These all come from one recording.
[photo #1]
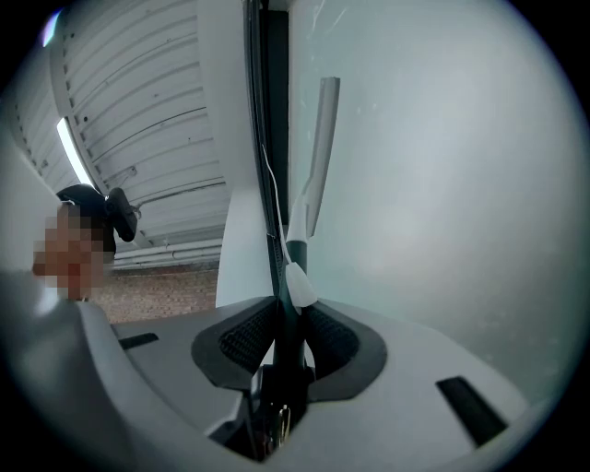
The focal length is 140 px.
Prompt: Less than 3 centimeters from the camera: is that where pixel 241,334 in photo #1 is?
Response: No.

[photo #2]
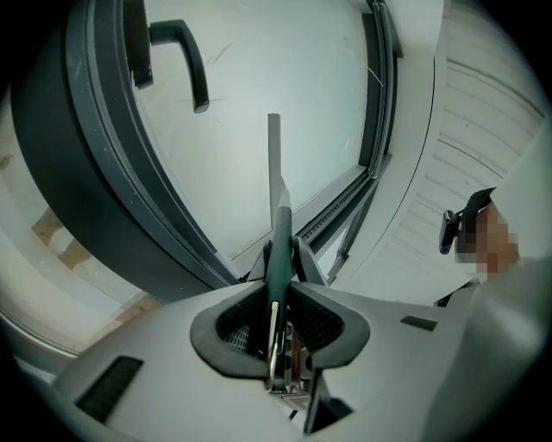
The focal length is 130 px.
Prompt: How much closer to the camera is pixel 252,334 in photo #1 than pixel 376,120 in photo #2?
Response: 29.4 centimeters.

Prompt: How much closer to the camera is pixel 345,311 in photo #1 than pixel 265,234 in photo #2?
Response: 27.8 centimeters.

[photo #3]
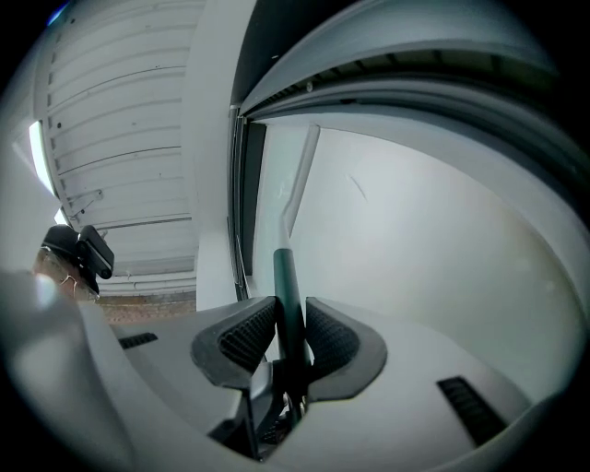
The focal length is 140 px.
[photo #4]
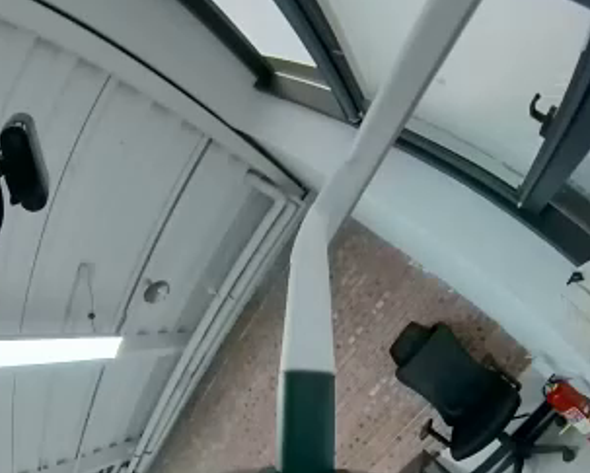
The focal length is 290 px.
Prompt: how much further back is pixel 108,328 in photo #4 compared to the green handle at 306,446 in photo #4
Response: Around 205.1 centimeters.

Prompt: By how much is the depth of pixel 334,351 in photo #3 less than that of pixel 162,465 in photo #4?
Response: 285.9 centimeters.

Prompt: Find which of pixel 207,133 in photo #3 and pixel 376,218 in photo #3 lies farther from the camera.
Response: Pixel 207,133 in photo #3.

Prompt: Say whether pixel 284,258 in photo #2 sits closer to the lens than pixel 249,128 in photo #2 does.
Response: Yes.

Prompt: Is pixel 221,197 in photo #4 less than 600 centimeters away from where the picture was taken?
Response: Yes.

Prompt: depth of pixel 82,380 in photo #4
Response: Around 206.7 centimeters.

